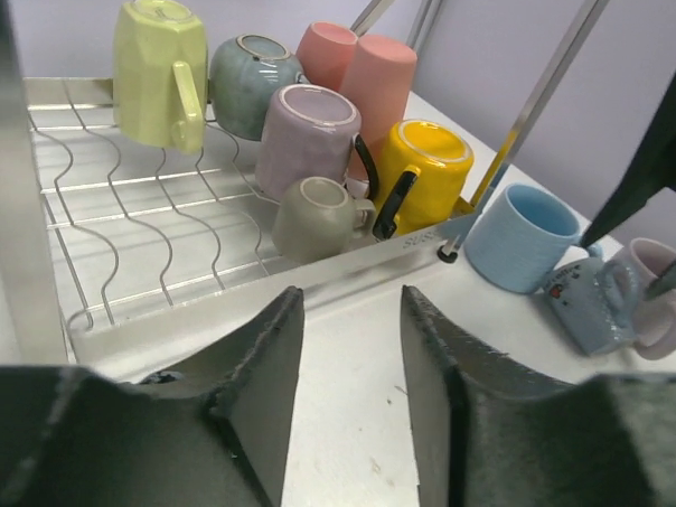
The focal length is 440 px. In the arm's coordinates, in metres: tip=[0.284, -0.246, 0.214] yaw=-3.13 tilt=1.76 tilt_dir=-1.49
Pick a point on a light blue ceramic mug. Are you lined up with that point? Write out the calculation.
Light blue ceramic mug: at (522, 236)
Going straight down, the gripper lands: below the image
Error right in the image ≈ 0.213 m
Error up in the image ≈ 0.256 m
Image right, in the arm's axes = (cos(yaw), sin(yaw)) = (cos(-3.13), sin(-3.13)) = (-1.000, -0.012)
Image up, in the arm's axes = (-sin(yaw), cos(yaw)) = (0.012, -1.000)
Move = error right × image right + error up × image up = 0.213 × (-1.000, -0.012) + 0.256 × (0.012, -1.000) = (-0.210, -0.259) m
Target = tip + move = (0.284, -0.246) + (-0.210, -0.259) = (0.074, -0.505) m
Length of the move = √((-0.210)² + (-0.259)²) = 0.333 m
Lined up (within 0.02 m)? 0.333 ≥ 0.02, so no
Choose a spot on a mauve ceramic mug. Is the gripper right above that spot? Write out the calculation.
Mauve ceramic mug: at (668, 319)
Going straight down, the gripper lands: below the image
Error right in the image ≈ 0.362 m
Error up in the image ≈ 0.190 m
Image right, in the arm's axes = (cos(yaw), sin(yaw)) = (cos(-3.13), sin(-3.13)) = (-1.000, -0.012)
Image up, in the arm's axes = (-sin(yaw), cos(yaw)) = (0.012, -1.000)
Move = error right × image right + error up × image up = 0.362 × (-1.000, -0.012) + 0.190 × (0.012, -1.000) = (-0.360, -0.194) m
Target = tip + move = (0.284, -0.246) + (-0.360, -0.194) = (-0.076, -0.440) m
Length of the move = √((-0.360)² + (-0.194)²) = 0.409 m
Lined up (within 0.02 m)? 0.409 ≥ 0.02, so no
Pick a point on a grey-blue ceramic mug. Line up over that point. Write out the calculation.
Grey-blue ceramic mug: at (583, 300)
Going straight down, the gripper lands: below the image
Error right in the image ≈ 0.281 m
Error up in the image ≈ 0.207 m
Image right, in the arm's axes = (cos(yaw), sin(yaw)) = (cos(-3.13), sin(-3.13)) = (-1.000, -0.012)
Image up, in the arm's axes = (-sin(yaw), cos(yaw)) = (0.012, -1.000)
Move = error right × image right + error up × image up = 0.281 × (-1.000, -0.012) + 0.207 × (0.012, -1.000) = (-0.279, -0.210) m
Target = tip + move = (0.284, -0.246) + (-0.279, -0.210) = (0.005, -0.456) m
Length of the move = √((-0.279)² + (-0.210)²) = 0.349 m
Lined up already (within 0.02 m)? 0.349 ≥ 0.02, so no
